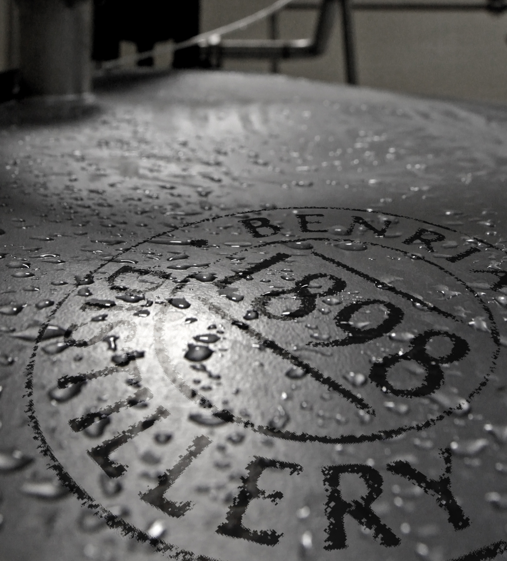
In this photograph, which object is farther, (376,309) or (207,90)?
(207,90)

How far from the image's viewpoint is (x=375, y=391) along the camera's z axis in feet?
0.73

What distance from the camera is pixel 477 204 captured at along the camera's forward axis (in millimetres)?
414

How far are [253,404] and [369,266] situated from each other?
13 cm

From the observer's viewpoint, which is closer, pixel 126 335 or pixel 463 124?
pixel 126 335

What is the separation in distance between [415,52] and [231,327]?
3.09m

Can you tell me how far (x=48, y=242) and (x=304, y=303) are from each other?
0.15 metres

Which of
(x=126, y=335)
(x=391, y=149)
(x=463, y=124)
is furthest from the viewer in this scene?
(x=463, y=124)

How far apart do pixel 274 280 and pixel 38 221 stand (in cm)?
16

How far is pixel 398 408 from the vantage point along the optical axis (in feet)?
0.70

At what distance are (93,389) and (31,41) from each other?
1.90 feet

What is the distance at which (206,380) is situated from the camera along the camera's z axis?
0.22 metres

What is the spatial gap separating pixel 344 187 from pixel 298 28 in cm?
250

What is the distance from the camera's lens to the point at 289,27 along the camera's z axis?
106 inches

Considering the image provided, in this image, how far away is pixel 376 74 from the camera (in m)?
3.04

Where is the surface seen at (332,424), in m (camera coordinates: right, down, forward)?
(0.03, 0.05, 0.21)

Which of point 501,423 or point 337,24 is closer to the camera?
point 501,423

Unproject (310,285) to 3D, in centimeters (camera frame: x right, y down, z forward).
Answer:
(3, 0, 29)

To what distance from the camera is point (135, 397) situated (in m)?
0.21

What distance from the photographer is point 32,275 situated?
0.29 metres

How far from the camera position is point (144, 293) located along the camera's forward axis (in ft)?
0.92

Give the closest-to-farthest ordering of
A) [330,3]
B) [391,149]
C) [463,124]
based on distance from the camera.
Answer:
[391,149]
[463,124]
[330,3]

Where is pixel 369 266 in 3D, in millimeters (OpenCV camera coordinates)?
(62, -7, 313)
